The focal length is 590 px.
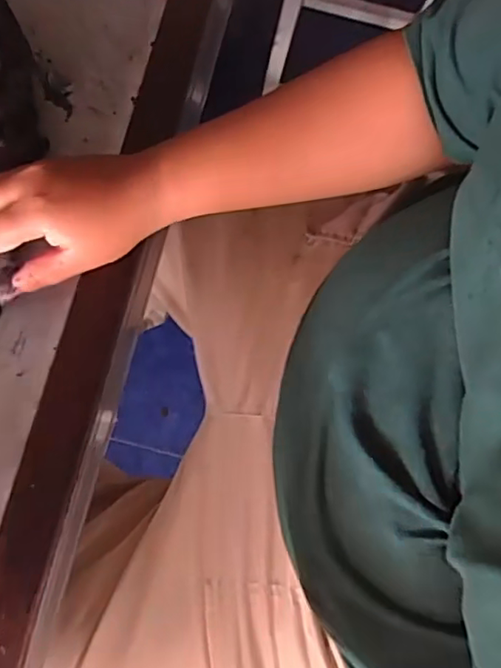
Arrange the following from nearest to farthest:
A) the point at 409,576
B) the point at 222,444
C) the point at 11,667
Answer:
1. the point at 409,576
2. the point at 11,667
3. the point at 222,444

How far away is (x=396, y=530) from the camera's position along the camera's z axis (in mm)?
323

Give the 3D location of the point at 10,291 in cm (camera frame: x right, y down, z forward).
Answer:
(-16.8, -3.0, 38.5)

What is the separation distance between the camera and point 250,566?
0.462 meters

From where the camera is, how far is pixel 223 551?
475mm

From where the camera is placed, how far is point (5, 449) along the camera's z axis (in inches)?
15.21

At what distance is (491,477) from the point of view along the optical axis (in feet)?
0.871

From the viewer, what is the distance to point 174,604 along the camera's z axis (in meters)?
0.471

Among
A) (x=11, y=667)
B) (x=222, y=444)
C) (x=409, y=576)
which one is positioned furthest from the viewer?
(x=222, y=444)

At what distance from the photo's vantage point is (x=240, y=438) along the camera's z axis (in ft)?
1.618

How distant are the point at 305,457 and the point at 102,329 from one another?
0.165 metres

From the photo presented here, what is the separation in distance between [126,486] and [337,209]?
14.15 inches

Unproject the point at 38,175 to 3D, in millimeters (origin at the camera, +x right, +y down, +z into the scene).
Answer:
(-137, -102, 352)

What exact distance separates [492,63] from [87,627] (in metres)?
0.492

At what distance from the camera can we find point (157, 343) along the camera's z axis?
1.059 metres

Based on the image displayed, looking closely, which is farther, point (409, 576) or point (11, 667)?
point (11, 667)

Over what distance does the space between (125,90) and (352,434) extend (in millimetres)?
321

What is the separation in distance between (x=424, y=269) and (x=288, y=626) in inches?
10.44

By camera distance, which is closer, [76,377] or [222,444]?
[76,377]

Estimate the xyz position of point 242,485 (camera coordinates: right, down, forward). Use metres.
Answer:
(-0.011, 0.119, 0.485)

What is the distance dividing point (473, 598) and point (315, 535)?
4.99 inches

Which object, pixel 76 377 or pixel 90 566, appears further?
pixel 90 566

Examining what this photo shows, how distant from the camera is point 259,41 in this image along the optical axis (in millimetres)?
1028
